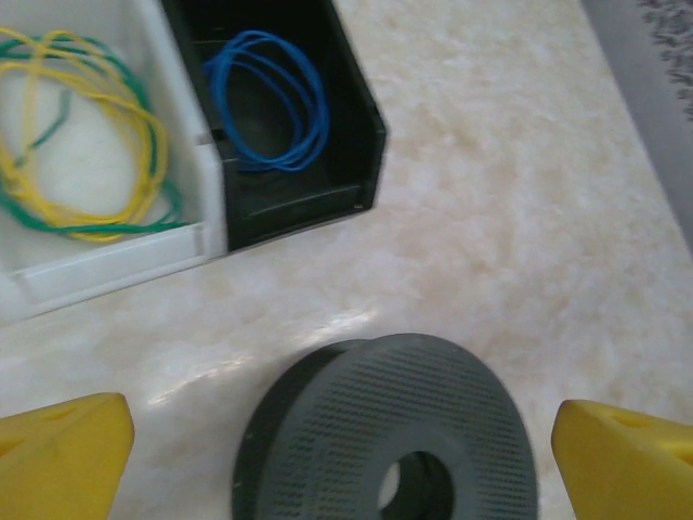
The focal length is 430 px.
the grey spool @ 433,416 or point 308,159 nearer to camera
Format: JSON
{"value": "grey spool @ 433,416"}

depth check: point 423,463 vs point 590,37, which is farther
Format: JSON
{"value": "point 590,37"}

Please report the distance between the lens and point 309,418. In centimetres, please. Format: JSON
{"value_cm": 23.5}

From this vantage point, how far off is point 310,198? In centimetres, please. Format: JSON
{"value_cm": 29.4}

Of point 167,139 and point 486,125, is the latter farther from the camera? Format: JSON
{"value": true}

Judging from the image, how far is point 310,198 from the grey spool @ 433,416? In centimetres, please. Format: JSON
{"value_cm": 16.4}

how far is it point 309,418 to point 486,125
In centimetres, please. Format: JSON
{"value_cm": 36.7}

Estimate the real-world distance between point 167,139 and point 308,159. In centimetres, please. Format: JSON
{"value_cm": 10.0}

